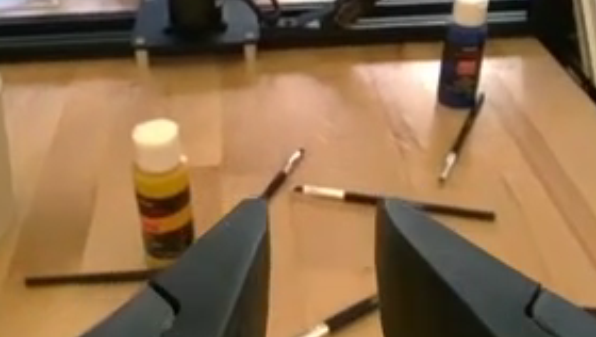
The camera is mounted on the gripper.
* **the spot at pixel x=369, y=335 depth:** 41.2 cm
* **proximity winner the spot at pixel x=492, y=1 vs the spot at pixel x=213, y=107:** the spot at pixel x=213, y=107
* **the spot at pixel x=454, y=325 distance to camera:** 7.6 cm
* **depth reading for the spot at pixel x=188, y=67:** 66.8 cm
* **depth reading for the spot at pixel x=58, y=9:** 75.8 cm
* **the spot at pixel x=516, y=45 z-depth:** 71.0 cm
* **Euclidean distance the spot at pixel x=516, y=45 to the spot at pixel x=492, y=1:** 7.0 cm
